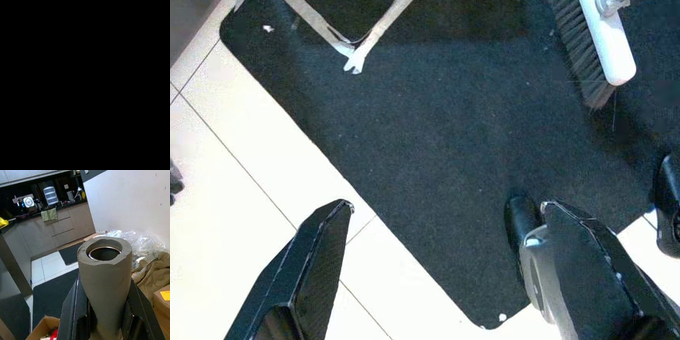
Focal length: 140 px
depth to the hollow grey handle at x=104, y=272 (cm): 5.8
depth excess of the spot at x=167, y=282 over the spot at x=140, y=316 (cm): 82.2
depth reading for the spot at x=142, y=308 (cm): 6.6
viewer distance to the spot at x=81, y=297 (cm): 7.1
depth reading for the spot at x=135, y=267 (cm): 89.7
